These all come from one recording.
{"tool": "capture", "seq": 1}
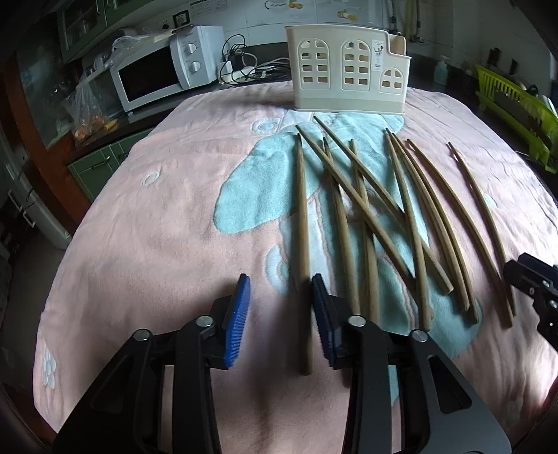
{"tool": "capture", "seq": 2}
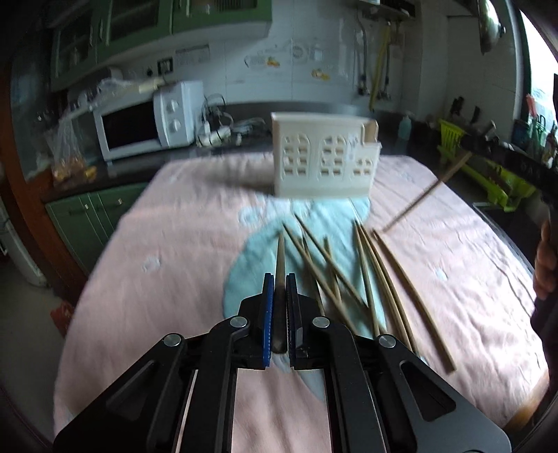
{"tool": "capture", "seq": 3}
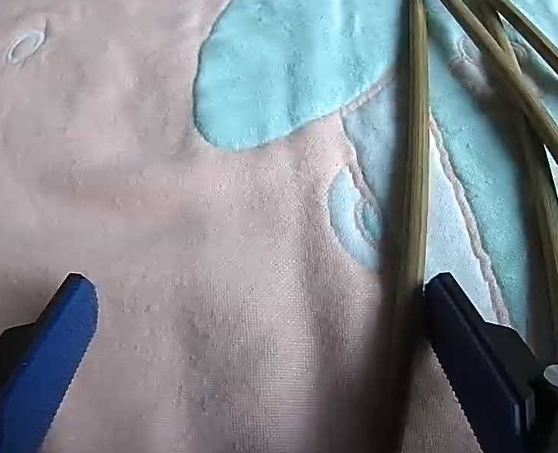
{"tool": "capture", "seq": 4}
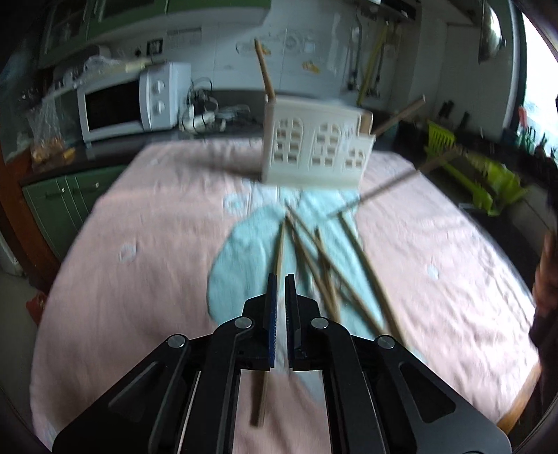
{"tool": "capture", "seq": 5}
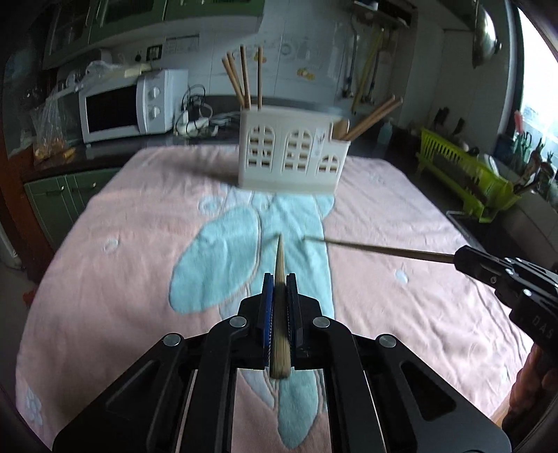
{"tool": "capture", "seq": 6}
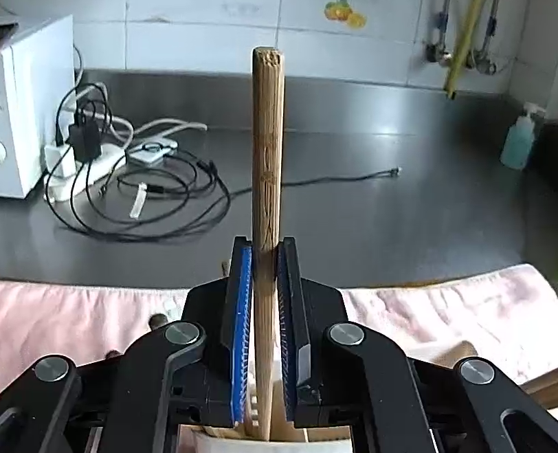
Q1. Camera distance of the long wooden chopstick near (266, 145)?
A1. 10.0cm

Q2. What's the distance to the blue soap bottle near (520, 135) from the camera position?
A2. 87.9cm

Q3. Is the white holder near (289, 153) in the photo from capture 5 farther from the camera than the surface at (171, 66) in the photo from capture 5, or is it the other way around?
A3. the surface at (171, 66) in the photo from capture 5

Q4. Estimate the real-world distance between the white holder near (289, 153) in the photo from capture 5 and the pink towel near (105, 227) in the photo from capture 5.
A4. 32.4cm

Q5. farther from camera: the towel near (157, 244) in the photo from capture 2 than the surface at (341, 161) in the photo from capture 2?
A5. no

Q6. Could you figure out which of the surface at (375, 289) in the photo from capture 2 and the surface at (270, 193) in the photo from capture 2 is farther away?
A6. the surface at (270, 193) in the photo from capture 2

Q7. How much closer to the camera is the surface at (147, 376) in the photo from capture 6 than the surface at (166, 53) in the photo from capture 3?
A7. 11.8cm

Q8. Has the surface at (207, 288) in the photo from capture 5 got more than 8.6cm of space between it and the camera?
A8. yes

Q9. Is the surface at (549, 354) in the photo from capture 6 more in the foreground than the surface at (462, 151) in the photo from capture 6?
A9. yes

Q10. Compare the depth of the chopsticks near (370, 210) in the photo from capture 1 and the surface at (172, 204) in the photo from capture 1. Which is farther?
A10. the surface at (172, 204) in the photo from capture 1

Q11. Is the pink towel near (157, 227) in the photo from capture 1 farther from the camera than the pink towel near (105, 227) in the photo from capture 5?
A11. no

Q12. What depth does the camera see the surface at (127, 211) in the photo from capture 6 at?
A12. 62.8cm

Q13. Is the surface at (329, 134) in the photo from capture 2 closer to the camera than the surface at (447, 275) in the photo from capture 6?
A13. yes

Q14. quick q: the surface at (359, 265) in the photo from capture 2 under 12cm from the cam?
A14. no

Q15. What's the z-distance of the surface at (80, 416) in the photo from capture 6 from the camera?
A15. 6.9cm

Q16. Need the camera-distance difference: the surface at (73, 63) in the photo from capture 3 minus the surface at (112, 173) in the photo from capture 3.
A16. 3.7cm

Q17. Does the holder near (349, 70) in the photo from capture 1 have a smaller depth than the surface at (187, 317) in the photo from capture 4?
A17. no

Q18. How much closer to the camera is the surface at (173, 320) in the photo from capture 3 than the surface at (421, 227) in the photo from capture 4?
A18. 19.5cm

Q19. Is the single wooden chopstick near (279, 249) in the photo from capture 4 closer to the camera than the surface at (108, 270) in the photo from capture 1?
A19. no

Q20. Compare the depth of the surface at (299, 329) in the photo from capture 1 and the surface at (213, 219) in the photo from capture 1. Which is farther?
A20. the surface at (213, 219) in the photo from capture 1

